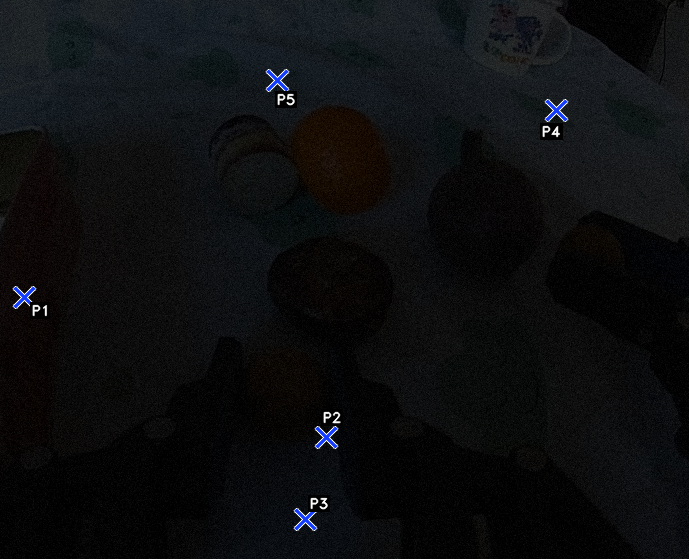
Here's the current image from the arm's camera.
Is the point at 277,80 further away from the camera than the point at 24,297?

Yes.

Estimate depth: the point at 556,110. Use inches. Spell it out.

Thirteen inches.

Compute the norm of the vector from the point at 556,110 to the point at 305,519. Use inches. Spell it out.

Fifteen inches.

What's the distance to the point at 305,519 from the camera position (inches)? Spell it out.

Four inches.

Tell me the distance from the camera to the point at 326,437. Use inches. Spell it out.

Five inches.

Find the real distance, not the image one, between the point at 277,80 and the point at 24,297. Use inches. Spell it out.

Nine inches.

